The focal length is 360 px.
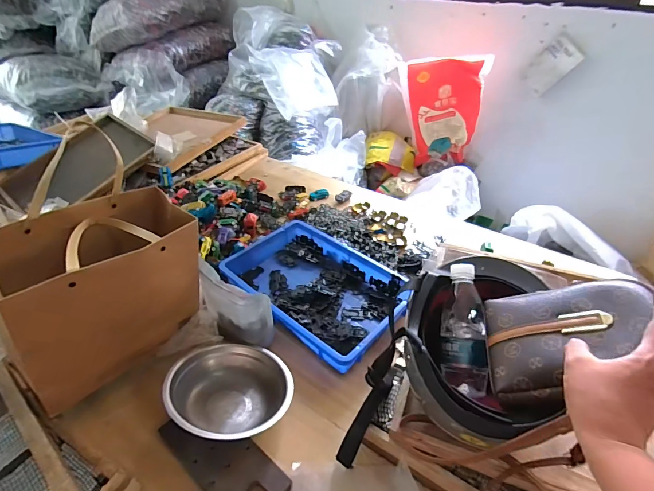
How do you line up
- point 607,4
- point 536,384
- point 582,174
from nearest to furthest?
1. point 536,384
2. point 607,4
3. point 582,174

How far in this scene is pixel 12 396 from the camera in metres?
0.514

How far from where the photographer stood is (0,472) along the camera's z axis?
0.440m

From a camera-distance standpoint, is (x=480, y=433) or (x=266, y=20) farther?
(x=266, y=20)

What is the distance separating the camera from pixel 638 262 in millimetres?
2006

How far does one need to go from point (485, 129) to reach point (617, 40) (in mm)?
671

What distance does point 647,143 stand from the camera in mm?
1815

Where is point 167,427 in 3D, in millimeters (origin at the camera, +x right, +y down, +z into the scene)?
(-247, 282, 553)

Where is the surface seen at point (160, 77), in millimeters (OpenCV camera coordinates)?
(-1071, -1075, 2289)

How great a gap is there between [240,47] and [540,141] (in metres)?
1.839

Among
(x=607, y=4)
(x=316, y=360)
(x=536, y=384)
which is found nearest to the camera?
(x=536, y=384)

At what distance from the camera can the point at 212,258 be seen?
822mm

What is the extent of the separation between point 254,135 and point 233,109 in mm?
178

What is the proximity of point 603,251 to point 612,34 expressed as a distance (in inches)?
40.05

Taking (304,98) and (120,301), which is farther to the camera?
(304,98)

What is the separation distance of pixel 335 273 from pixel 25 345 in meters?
0.561

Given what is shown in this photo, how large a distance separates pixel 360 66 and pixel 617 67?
4.164 ft

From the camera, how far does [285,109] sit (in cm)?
197.6

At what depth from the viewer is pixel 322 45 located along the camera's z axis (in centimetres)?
226.5

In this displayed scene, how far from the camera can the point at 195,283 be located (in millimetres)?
626

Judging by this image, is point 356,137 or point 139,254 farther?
point 356,137

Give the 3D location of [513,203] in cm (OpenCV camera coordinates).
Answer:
(115.3, -25.6, 220.6)

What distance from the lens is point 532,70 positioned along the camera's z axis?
73.23 inches
